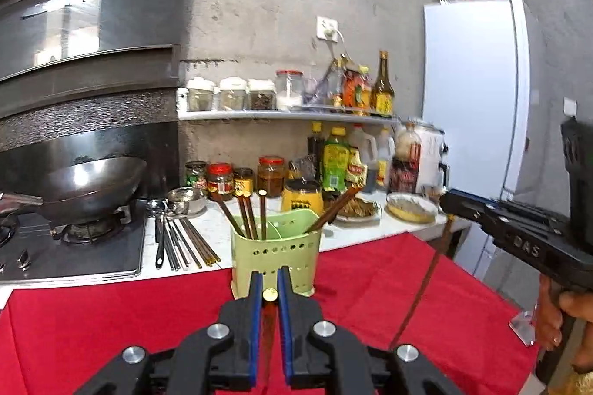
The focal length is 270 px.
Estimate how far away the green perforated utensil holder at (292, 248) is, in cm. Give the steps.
True size ≈ 13.6 cm
Edge pixels: (232, 254), (318, 251)
Size in the image = √((318 - 232)² + (254 - 251)²) = 86 px
Depth = focal length · true size / size in the image = 270 · 13.6 / 86 = 42.7 cm
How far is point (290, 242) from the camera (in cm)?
39.4
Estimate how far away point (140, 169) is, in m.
0.605
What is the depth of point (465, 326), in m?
0.351
